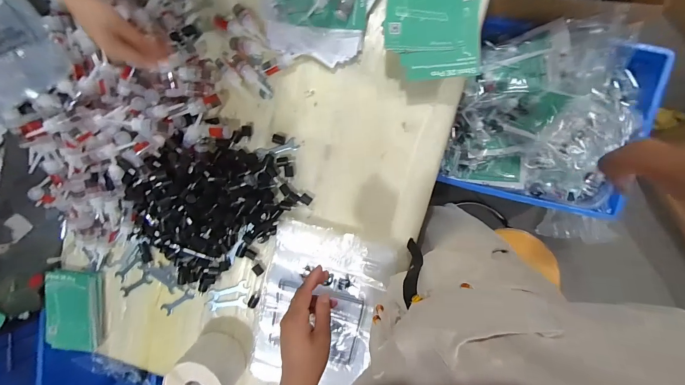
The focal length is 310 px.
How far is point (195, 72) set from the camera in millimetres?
623

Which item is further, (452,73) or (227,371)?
(227,371)

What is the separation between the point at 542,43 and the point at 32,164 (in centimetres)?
123.1

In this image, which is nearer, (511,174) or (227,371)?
(227,371)

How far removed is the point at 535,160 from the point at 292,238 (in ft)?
2.388

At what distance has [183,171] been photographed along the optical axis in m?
0.629

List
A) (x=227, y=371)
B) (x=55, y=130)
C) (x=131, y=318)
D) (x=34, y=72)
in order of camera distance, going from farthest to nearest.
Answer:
1. (x=131, y=318)
2. (x=227, y=371)
3. (x=55, y=130)
4. (x=34, y=72)

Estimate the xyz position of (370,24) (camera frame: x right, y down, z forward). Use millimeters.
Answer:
(55, -328, 609)

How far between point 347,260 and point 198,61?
1.732 feet

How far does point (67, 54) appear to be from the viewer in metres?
0.567

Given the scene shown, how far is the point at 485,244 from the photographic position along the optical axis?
515 mm

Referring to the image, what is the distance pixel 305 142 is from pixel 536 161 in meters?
0.678

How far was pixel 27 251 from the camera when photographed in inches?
26.91

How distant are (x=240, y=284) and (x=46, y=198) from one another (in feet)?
1.479

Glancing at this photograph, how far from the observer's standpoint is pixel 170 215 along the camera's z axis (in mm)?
637

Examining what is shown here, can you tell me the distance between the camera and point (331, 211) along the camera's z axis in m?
0.656

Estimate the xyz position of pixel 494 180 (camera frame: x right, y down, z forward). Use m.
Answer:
(0.463, -0.037, 0.947)

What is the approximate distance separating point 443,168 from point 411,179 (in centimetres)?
41.9

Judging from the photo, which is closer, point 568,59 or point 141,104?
point 141,104

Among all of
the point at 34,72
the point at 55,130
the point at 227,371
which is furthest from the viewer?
the point at 227,371

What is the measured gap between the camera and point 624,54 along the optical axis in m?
0.817

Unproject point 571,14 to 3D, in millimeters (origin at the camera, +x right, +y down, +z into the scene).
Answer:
(560, -437, 762)

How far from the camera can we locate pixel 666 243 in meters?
1.177
